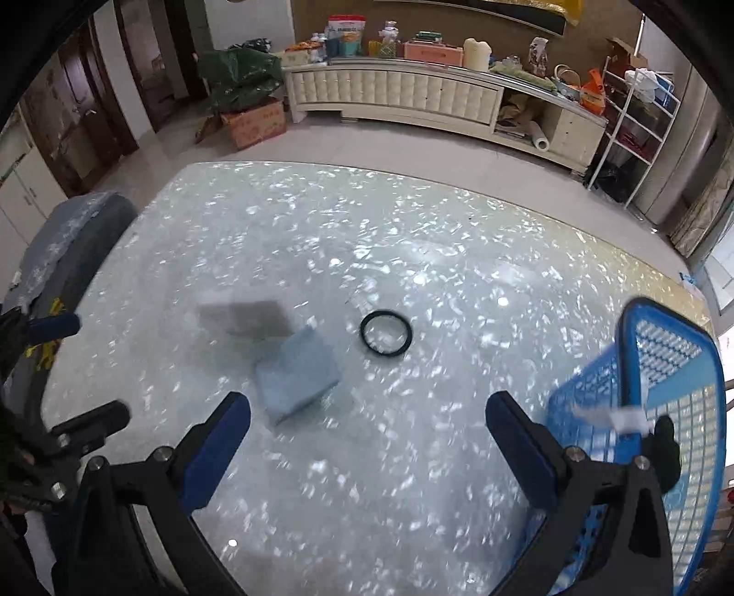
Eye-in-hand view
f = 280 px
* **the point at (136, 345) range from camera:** 25.3 centimetres
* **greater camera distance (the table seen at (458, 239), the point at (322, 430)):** the table seen at (458, 239)
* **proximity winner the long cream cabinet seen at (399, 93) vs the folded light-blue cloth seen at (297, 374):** the folded light-blue cloth
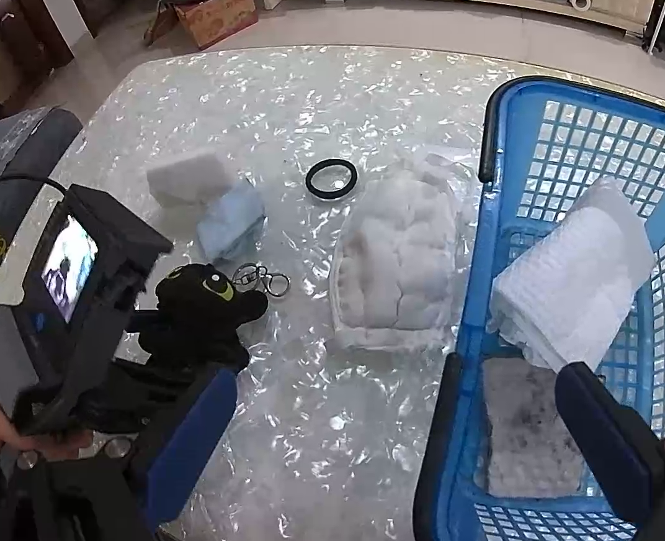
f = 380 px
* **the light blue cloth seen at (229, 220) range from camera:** 32.8 centimetres
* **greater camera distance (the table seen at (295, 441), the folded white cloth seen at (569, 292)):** the table
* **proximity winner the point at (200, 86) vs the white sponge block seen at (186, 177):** the white sponge block seen at (186, 177)
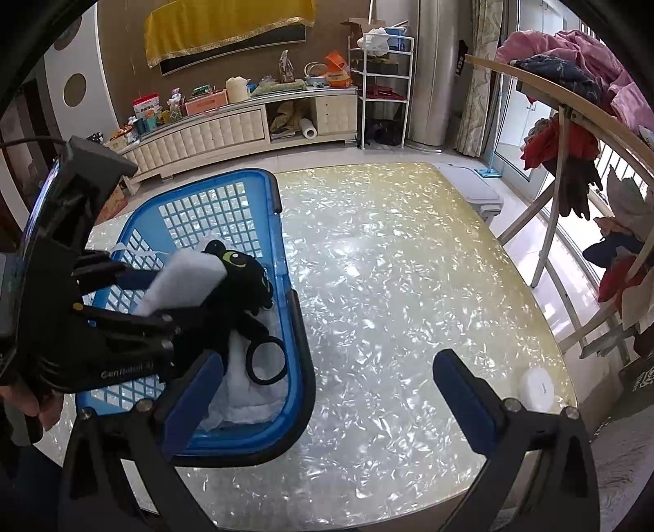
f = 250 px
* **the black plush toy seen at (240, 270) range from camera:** 21.5 centimetres
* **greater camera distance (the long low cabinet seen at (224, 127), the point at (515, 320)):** the long low cabinet seen at (224, 127)
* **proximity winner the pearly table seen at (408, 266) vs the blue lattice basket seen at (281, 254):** the blue lattice basket
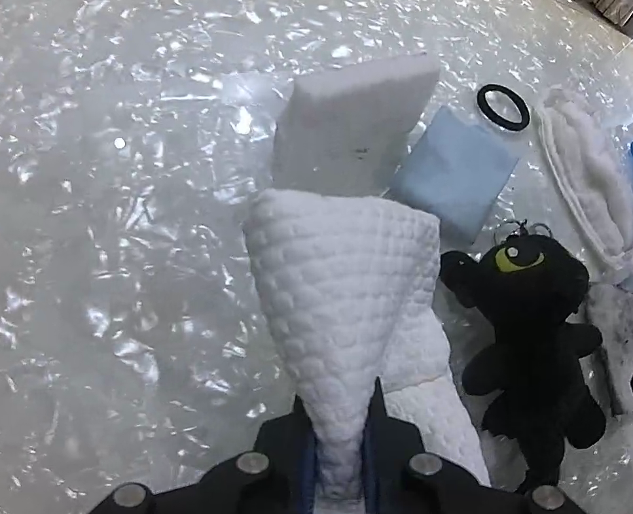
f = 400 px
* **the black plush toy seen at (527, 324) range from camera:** 18.1 centimetres
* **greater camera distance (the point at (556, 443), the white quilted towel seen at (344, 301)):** the point at (556, 443)
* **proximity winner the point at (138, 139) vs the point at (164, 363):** the point at (164, 363)
